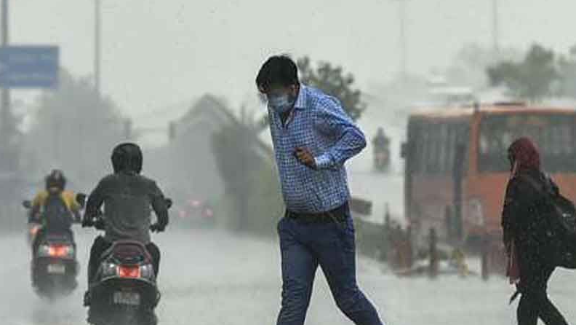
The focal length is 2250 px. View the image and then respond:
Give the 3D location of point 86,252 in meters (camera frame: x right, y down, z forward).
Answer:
(-4.13, 1.84, 46.29)

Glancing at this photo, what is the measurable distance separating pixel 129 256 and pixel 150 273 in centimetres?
20

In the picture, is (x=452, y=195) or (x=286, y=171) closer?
(x=286, y=171)

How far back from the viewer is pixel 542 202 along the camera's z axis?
574 inches

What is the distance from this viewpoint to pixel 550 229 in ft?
47.8

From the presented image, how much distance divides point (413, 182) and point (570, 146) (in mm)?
6178

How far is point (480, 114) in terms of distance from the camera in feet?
134

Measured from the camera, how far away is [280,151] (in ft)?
38.2

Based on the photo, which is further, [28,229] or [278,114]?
[28,229]

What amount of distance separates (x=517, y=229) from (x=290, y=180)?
3.28m

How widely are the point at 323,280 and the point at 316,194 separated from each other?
749 inches

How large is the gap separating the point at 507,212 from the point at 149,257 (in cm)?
301

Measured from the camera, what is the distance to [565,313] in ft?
68.7

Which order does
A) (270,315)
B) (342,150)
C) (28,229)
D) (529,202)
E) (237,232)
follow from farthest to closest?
1. (237,232)
2. (28,229)
3. (270,315)
4. (529,202)
5. (342,150)

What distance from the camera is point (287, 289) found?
1177cm

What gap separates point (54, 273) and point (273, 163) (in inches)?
2071

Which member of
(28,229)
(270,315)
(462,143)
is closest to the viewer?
(270,315)

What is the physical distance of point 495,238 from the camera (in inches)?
1403

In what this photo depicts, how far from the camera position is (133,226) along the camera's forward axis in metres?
16.4

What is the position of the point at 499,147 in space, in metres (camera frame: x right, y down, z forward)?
(3.80, -0.27, 40.47)

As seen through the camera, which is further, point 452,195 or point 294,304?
point 452,195

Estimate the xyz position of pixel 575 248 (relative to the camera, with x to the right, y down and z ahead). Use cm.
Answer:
(187, 55, 1457)

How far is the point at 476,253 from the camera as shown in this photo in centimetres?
4044
